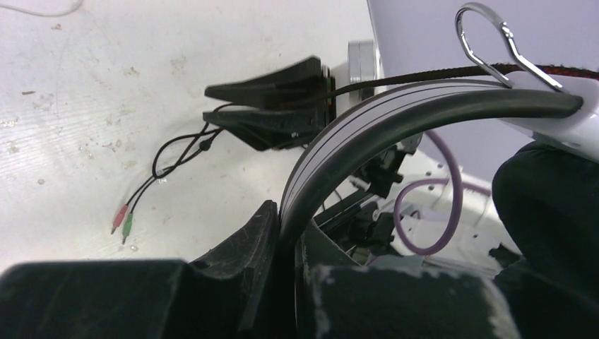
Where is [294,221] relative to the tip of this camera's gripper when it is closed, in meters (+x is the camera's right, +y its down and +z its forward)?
(0.004, -0.002, -0.057)

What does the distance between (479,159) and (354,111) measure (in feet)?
2.52

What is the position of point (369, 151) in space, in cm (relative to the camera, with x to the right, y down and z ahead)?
(2.0, -0.6, 8.4)

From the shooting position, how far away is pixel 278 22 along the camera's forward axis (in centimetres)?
59.6

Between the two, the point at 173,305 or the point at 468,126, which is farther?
the point at 468,126

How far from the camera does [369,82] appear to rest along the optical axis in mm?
258

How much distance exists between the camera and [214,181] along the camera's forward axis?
20.55 inches

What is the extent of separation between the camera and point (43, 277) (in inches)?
1.32

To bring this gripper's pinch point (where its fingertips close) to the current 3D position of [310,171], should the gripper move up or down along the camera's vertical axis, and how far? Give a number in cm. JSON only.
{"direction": "up", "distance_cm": 1.7}

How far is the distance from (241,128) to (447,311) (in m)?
0.32

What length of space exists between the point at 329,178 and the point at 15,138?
0.45 m

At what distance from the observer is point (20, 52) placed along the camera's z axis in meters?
0.37

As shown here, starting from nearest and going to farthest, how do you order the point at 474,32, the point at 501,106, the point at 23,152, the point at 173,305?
the point at 173,305 → the point at 501,106 → the point at 23,152 → the point at 474,32

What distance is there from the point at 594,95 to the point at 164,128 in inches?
19.11

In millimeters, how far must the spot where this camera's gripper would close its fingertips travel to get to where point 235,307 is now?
98

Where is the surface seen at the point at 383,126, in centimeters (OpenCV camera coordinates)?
(2.3, -1.3, 8.3)

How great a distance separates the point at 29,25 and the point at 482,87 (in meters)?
0.50

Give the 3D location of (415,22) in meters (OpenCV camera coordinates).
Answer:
(0.290, -0.369, 0.745)

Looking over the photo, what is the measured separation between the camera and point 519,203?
0.13m

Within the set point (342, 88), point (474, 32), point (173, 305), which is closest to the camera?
point (173, 305)

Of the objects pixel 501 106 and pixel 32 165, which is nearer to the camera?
pixel 501 106

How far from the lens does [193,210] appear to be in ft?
1.65

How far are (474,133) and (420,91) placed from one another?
2.459ft

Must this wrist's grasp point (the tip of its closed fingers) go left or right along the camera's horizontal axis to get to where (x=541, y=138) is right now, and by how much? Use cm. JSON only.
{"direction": "right", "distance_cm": 8.1}

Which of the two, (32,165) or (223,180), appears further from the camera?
(223,180)

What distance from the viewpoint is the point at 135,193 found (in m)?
0.45

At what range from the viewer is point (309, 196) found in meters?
0.09
